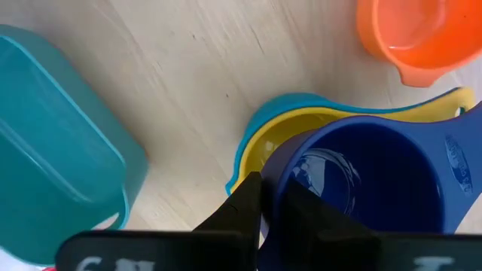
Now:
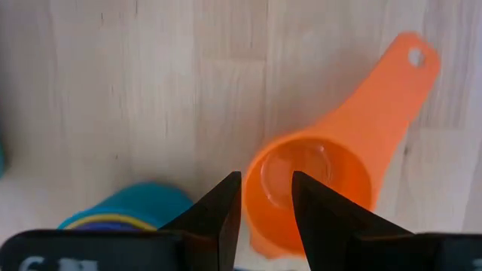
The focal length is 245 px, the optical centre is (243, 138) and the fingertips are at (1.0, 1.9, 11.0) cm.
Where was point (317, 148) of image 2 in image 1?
out of view
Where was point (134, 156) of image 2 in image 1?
[242, 86]
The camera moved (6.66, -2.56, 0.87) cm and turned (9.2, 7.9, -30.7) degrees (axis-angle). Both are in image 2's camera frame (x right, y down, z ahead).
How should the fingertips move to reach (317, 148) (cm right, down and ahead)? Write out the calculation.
Match in image 1: out of view, so can't triangulate
Depth ≈ 16.2 cm
Right of the camera = (x - centre x) × depth / focal length = (317 - 243) × 16.2 / 245 = 4.9 cm
Down from the camera = (y - centre y) × depth / focal length = (148 - 138) × 16.2 / 245 = 0.7 cm
From the fingertips = (right, down, depth) - fingertips = (4.9, 0.7, 16.2) - (1.0, 1.9, 11.0) = (3.9, -1.2, 5.2) cm
Between the fingers? no
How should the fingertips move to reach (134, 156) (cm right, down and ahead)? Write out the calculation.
Match in image 1: (242, 86)
Lens distortion: small
Without the rotation = (242, 86) rotated by (-9.2, -7.9, 30.7) degrees = (226, 122)
Parallax in x = 226 - 134 = 92 px
Pixels from centre = 226 - 243 = -17 px
Depth = (focal length × move right - pixels from centre × move ahead) / parallax = (245 × 6.66 - (-17) × 0.87) / 92 = (1631.7 - (-14.79)) / 92 = 1646.49 / 92 = 17.9 cm
Right of the camera = (x - centre x) × depth / focal length = (134 - 243) × 17.9 / 245 = -8.0 cm
Down from the camera = (y - centre y) × depth / focal length = (156 - 138) × 17.9 / 245 = 1.3 cm
From the fingertips = (right, down, depth) - fingertips = (-8.0, 1.3, 17.9) - (1.0, 1.9, 11.0) = (-9.0, -0.6, 6.9) cm
Between the fingers? no
